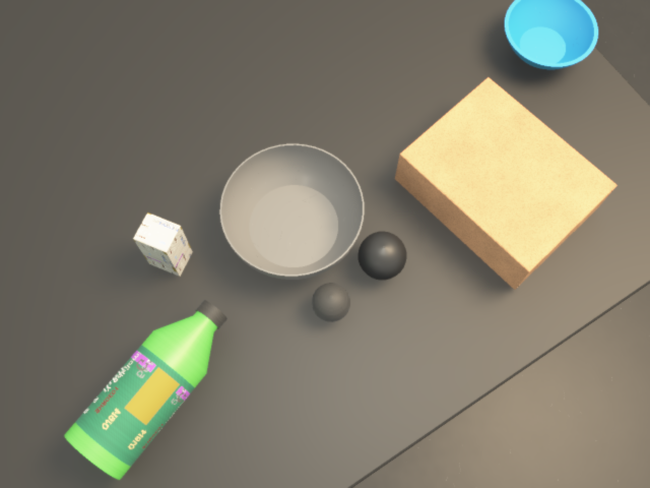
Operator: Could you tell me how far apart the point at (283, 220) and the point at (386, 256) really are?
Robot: around 0.128 m
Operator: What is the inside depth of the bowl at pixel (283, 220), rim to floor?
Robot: around 0.047 m
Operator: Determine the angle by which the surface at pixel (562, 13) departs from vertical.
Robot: around 33 degrees
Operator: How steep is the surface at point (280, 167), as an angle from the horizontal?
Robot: around 57 degrees
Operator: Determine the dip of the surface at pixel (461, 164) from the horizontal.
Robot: around 0 degrees
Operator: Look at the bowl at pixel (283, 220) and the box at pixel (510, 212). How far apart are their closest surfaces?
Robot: around 0.052 m
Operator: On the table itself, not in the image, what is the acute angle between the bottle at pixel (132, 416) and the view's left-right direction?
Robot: around 53 degrees
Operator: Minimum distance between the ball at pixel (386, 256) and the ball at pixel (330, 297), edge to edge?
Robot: around 0.027 m
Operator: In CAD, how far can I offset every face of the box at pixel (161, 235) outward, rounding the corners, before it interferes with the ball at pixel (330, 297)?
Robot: around 0.140 m
